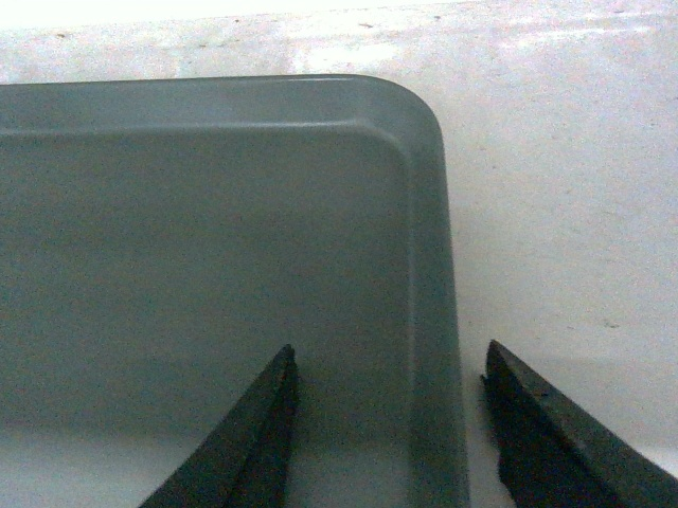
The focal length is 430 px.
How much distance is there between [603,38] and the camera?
0.597 feet

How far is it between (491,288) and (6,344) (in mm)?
133

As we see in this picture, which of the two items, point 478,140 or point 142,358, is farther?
point 478,140

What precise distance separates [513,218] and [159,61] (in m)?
0.180

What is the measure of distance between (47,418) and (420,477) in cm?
8.8

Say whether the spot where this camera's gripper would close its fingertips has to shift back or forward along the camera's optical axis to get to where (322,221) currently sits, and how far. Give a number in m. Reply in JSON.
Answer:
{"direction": "forward", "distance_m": 0.029}

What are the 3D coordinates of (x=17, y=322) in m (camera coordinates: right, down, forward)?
(-0.093, 0.017, 0.119)

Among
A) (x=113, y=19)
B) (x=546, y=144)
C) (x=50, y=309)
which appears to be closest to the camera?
(x=50, y=309)

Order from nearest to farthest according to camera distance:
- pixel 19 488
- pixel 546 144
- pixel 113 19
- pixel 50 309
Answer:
pixel 19 488 → pixel 50 309 → pixel 546 144 → pixel 113 19

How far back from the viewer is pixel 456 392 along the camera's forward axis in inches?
3.52

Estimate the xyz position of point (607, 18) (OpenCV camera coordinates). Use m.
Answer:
(0.118, -0.110, 0.190)

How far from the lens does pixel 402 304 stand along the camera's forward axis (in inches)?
4.37

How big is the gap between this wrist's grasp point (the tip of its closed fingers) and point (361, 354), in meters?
0.006

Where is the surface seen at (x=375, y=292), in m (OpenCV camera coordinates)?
(0.008, 0.008, 0.114)

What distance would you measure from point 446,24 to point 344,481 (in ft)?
0.652

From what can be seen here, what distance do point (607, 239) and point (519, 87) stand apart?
3.10 inches

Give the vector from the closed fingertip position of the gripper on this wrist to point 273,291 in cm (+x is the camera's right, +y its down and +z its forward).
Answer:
(-2.9, -1.5, 1.6)

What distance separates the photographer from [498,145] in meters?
0.150

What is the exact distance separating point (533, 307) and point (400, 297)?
0.035 metres

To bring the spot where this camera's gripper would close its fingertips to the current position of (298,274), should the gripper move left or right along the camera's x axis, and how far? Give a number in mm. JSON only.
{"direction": "left", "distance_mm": 23}

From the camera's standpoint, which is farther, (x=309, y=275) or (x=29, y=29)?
(x=29, y=29)

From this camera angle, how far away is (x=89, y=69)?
207mm

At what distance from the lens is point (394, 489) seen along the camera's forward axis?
8.6cm

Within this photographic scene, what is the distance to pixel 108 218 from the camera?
139mm

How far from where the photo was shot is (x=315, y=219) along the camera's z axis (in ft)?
0.430

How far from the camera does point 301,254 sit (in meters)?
0.124

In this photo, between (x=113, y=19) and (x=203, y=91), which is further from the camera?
(x=113, y=19)
